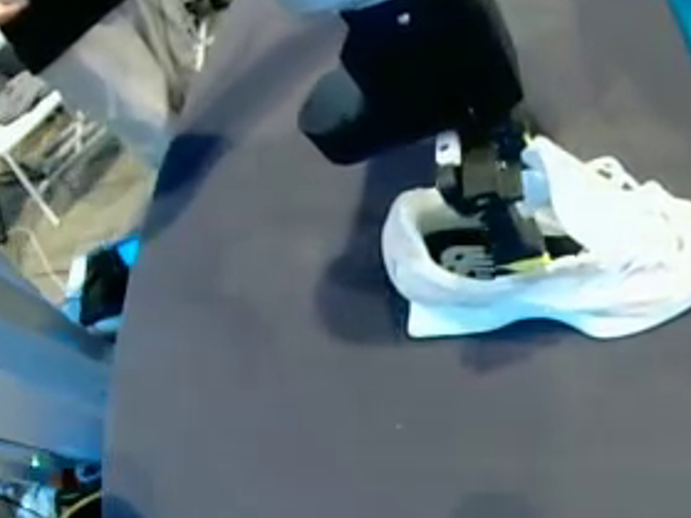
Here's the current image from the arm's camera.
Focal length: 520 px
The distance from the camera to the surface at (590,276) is 13.3 inches.
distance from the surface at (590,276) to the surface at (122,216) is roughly 68.4 inches
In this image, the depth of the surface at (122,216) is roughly 69.4 inches.
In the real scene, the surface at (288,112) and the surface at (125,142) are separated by 32.7 inches, point to point.
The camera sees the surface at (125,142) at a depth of 49.1 inches.
